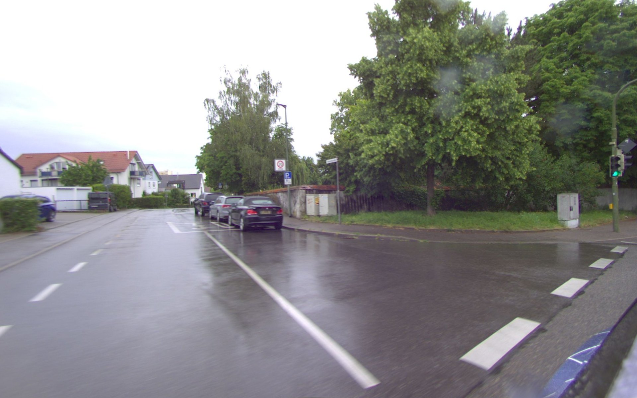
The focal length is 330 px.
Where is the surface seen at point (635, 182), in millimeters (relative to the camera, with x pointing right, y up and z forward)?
(26699, 1021, 27396)

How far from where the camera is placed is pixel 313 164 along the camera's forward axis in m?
18.8

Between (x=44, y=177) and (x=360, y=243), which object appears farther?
(x=44, y=177)

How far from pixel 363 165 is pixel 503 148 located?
5697mm

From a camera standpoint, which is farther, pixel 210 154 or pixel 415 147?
pixel 210 154

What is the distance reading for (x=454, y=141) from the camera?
13.7 m

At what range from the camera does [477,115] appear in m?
11.5

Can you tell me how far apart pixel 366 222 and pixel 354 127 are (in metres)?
4.52

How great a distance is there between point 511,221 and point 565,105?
14003 mm

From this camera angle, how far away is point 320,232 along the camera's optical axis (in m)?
12.8

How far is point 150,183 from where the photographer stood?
76.4m

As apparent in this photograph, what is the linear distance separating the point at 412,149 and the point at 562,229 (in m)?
6.84

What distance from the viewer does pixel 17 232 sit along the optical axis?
12660mm

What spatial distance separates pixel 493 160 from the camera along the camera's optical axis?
13207 millimetres

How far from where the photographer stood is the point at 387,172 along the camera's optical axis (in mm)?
15580

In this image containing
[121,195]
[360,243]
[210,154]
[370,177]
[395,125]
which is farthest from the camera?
[210,154]

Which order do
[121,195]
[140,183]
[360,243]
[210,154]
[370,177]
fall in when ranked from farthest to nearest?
1. [140,183]
2. [210,154]
3. [121,195]
4. [370,177]
5. [360,243]

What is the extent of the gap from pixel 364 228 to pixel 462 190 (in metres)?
9.01

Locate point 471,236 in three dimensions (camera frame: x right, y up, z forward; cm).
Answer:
(544, -138, 1136)

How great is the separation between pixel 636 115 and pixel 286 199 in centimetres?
2187

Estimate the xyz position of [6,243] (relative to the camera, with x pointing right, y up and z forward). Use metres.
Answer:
(-9.17, -1.40, 9.81)

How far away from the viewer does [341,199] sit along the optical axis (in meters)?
18.1
